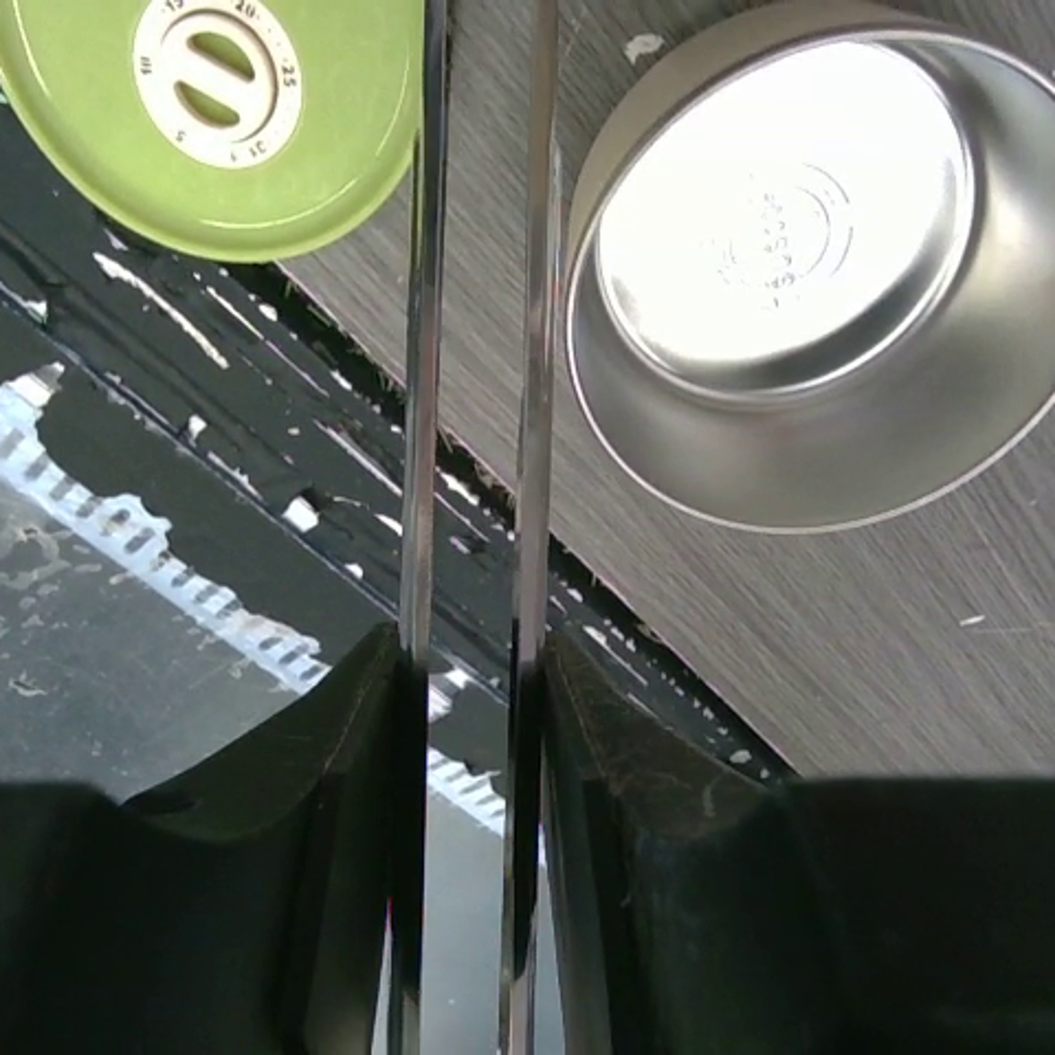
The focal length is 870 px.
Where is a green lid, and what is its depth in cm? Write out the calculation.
Location: (238, 130)
Opposite edges: (29, 130), (414, 130)
Apparent size = 414 − 29 = 385 px
Physical size ≈ 10.0 cm
Distance from the camera = focal length × physical size ÷ apparent size = 870 × 10.0 ÷ 385 = 22.6 cm
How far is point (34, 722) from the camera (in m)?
0.39
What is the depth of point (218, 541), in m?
0.32
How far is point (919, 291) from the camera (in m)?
0.24
